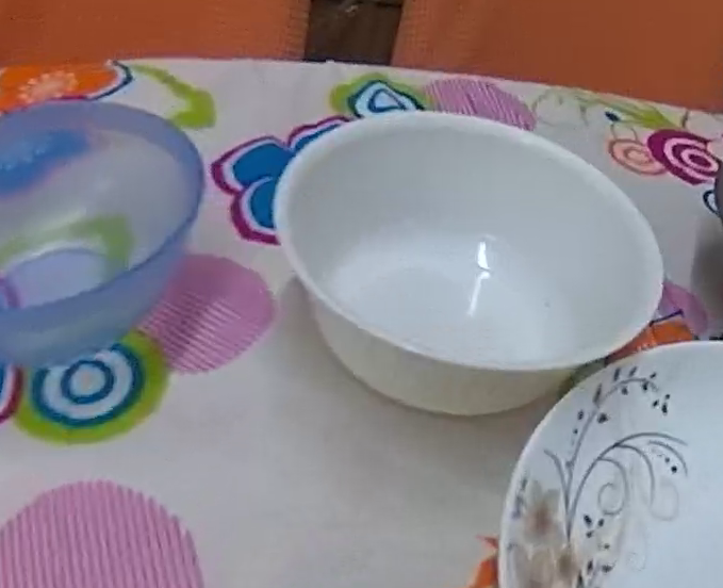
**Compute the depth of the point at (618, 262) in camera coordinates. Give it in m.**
0.241 m.

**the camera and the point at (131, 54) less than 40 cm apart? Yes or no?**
No.

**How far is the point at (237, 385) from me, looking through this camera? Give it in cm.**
23.8 cm.

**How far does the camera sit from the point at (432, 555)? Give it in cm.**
20.3 cm.

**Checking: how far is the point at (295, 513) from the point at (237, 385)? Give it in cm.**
4.7 cm.

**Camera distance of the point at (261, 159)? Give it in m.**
0.322 m.

